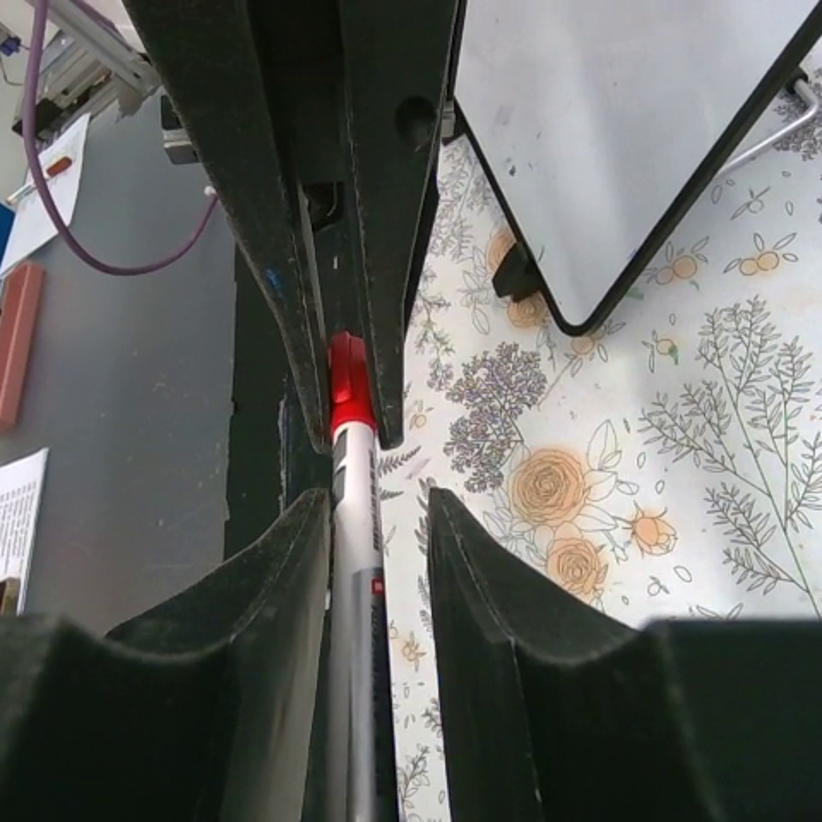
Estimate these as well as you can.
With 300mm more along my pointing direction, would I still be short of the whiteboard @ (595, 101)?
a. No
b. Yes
a
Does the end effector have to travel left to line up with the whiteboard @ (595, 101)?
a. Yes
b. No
b
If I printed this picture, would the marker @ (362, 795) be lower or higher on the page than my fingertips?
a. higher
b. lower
b
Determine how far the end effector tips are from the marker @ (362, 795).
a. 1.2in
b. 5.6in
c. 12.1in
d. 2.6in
d
